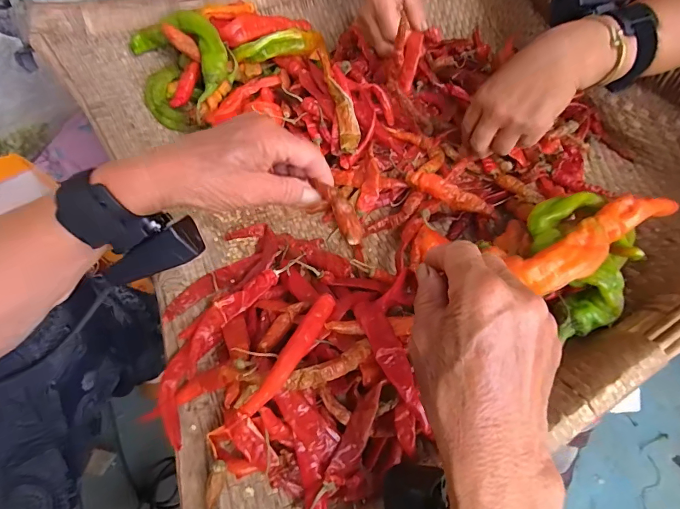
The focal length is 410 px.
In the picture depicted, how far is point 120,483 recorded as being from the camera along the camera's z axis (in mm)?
648

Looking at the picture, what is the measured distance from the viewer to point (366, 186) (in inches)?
16.39

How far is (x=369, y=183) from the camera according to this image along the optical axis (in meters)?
0.416

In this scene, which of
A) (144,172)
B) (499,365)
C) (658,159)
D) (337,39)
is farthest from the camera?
(337,39)

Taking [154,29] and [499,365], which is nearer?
[499,365]

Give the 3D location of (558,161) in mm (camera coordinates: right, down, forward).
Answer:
(241, -102, 451)

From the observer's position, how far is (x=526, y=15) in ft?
1.811

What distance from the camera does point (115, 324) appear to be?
40.1cm

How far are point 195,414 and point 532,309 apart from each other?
0.830 ft

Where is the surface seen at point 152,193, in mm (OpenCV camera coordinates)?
(-118, -39, 256)

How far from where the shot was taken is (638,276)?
13.97 inches

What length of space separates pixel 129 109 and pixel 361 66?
0.934ft

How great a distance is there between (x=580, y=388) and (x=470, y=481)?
13.9 cm

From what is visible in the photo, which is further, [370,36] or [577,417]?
[370,36]

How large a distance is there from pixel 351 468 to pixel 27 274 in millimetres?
243

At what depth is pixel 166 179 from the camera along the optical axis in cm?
25.3

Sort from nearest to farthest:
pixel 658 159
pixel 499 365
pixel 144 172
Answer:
pixel 499 365 < pixel 144 172 < pixel 658 159

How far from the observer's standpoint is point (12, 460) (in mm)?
300

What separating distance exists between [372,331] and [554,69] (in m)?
0.279

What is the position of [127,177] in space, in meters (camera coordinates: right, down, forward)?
(-0.131, -0.048, 0.252)

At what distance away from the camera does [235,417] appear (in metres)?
0.285

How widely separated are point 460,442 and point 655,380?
77.4 cm

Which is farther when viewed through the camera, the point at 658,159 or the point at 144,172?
the point at 658,159
